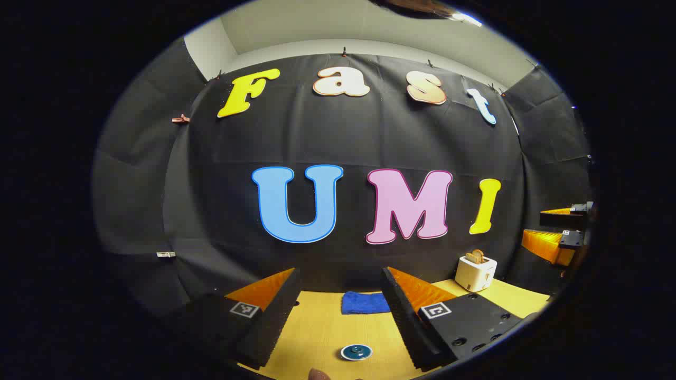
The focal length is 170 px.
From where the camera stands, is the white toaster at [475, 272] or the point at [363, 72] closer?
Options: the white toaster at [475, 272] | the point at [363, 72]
the white toaster at [475, 272]
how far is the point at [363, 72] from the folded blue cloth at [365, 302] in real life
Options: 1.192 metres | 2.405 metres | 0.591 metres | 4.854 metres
1.192 metres
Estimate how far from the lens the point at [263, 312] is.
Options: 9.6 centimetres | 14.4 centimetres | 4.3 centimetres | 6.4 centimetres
6.4 centimetres
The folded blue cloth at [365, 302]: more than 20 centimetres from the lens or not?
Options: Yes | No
Yes
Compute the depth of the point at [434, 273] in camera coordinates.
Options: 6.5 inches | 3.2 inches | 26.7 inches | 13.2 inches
26.7 inches
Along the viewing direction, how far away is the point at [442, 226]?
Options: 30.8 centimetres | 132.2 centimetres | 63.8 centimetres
63.8 centimetres
